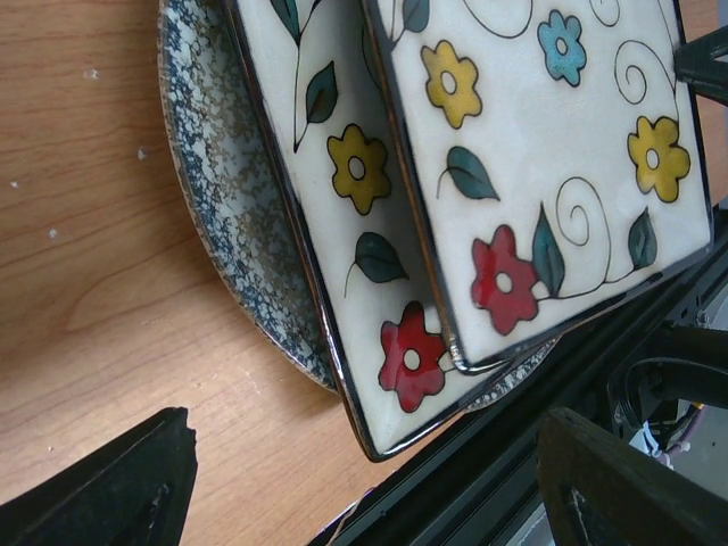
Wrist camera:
With a tolerance of 37 mm, is the gripper pointed at the square plate at column 549, row 147? -> No
With a tolerance of 47 mm, is the gripper pointed at the grey speckled plate at column 216, row 139? -> No
Please tell me the depth of the square plate at column 549, row 147 as seen from the camera. (in mm) -> Roughly 199 mm
